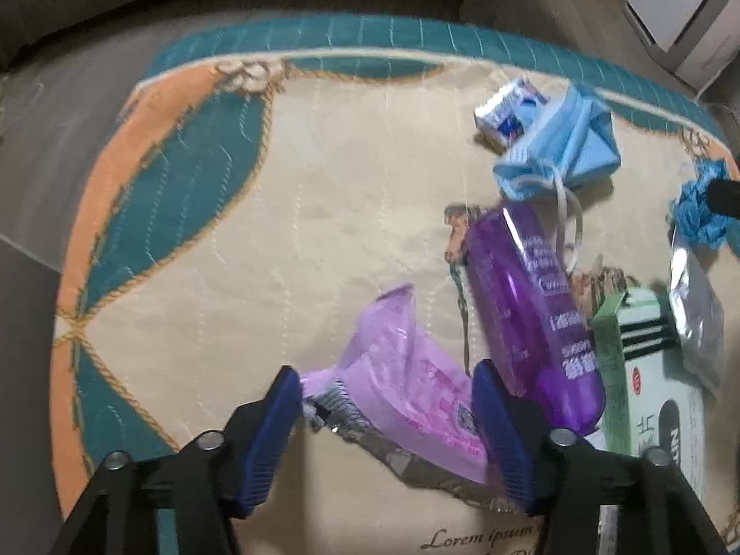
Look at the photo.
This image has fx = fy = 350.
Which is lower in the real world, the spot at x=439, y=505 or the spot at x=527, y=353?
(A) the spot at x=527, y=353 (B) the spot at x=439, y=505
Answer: (B) the spot at x=439, y=505
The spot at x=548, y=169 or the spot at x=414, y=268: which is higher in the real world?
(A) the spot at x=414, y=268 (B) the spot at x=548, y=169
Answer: (B) the spot at x=548, y=169
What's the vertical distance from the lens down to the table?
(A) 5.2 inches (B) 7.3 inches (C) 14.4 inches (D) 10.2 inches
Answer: (A) 5.2 inches
